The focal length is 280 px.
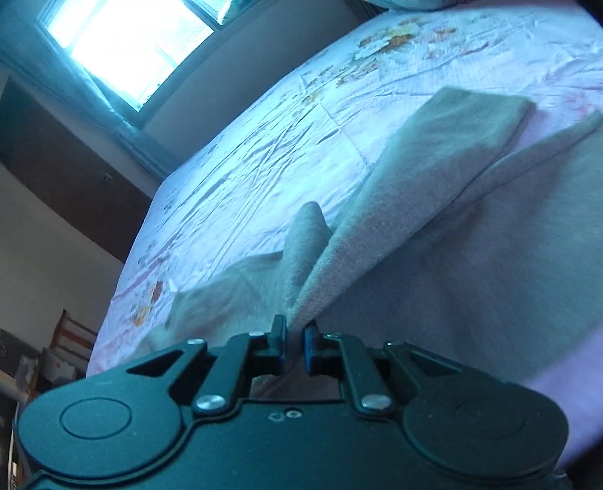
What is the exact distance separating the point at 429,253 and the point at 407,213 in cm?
3.2

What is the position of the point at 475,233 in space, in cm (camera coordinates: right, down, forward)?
(12.1, -1.5, 16.0)

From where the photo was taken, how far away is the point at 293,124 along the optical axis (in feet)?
1.898

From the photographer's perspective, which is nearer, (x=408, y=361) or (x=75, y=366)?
(x=408, y=361)

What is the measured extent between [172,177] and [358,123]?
123.7 cm

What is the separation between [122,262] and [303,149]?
266.5cm

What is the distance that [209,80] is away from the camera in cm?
145.1

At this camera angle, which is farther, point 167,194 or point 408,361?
point 167,194

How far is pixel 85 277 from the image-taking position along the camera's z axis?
2037 mm

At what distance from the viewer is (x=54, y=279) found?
173.8 cm

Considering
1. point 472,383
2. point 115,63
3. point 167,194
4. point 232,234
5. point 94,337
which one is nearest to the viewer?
point 472,383

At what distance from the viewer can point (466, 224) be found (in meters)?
0.167

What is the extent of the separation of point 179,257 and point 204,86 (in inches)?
55.75

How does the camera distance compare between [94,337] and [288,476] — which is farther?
[94,337]

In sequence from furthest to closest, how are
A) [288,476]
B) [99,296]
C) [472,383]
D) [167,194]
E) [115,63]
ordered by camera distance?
[99,296], [115,63], [167,194], [472,383], [288,476]

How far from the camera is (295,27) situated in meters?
1.266

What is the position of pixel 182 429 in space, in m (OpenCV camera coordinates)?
(-0.024, 0.036, 0.047)

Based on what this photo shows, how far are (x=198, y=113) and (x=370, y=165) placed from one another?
1.670 meters

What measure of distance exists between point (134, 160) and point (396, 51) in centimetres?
193.5

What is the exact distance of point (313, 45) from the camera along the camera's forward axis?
4.394 feet

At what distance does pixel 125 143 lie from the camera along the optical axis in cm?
151.7

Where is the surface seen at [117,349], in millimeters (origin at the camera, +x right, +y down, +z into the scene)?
(-459, 245, 591)

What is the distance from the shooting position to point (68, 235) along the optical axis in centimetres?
201.8
